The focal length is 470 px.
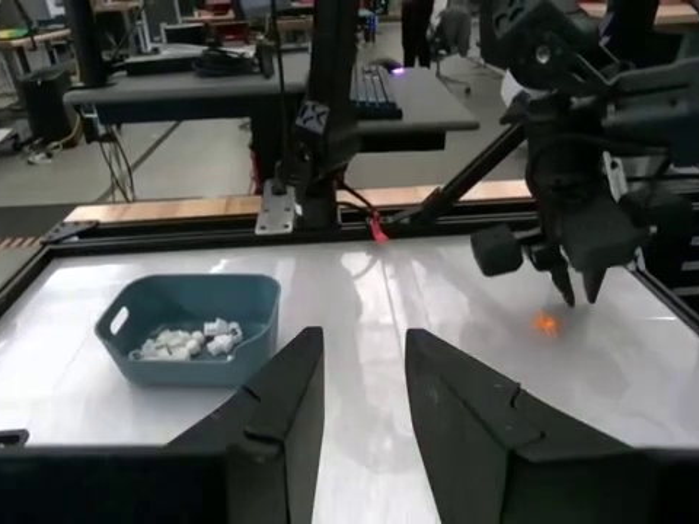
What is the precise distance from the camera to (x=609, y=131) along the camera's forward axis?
37.7 cm

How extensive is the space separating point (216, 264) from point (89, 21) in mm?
598

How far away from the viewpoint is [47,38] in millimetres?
3656

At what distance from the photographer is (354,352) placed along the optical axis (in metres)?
0.439

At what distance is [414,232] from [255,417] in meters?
0.574

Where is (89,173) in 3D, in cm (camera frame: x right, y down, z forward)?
(-180.5, -61.2, 316.8)

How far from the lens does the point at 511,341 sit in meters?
0.450

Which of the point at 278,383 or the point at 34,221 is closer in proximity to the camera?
the point at 278,383

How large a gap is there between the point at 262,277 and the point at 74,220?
1.328 feet

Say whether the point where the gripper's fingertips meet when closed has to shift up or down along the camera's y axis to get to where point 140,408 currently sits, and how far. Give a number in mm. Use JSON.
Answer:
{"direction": "down", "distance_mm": 103}

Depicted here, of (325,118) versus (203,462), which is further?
(325,118)

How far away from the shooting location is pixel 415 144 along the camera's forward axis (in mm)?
899

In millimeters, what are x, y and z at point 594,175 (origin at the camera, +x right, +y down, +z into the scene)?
(209, -74, 413)

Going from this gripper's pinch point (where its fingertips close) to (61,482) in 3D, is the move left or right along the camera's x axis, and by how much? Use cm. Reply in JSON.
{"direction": "left", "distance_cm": 2.6}

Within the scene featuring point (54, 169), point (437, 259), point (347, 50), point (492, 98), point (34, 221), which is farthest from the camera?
point (492, 98)

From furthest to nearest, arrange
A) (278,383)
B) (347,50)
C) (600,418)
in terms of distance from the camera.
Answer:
(347,50), (600,418), (278,383)

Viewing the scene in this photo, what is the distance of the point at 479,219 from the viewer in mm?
639

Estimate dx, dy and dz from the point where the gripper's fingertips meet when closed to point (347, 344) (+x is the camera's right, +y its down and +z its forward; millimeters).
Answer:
(-7, 59, 342)

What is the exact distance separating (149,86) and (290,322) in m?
0.632

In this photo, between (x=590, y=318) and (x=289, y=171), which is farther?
(x=289, y=171)

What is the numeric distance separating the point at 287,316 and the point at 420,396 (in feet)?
1.330

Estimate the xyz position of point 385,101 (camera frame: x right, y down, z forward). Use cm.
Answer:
(6.6, -30.4, 89.8)

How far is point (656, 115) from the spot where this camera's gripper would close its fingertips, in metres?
0.349

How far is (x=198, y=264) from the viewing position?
1.913 feet

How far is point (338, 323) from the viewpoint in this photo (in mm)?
478

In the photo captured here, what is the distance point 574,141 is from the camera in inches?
15.70
